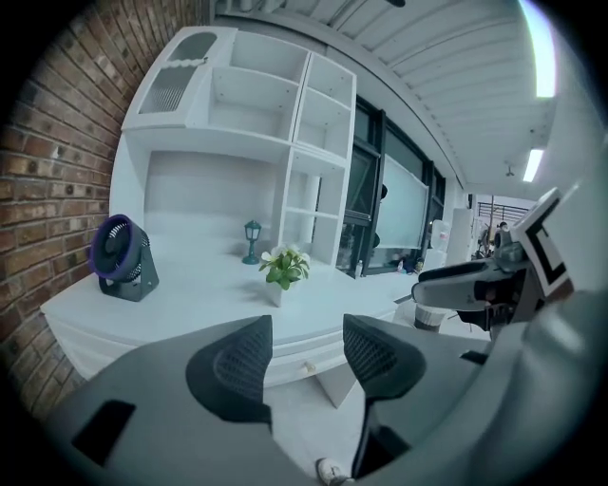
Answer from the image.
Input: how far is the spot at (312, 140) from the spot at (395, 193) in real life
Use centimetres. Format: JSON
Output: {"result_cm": 159.4}
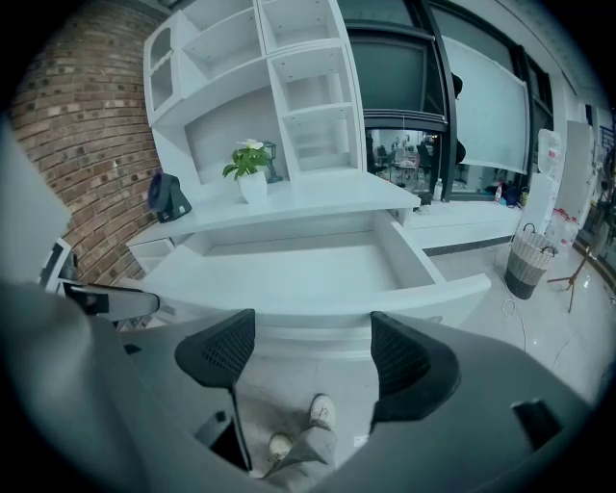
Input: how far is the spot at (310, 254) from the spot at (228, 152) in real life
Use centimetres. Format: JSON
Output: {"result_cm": 87.7}
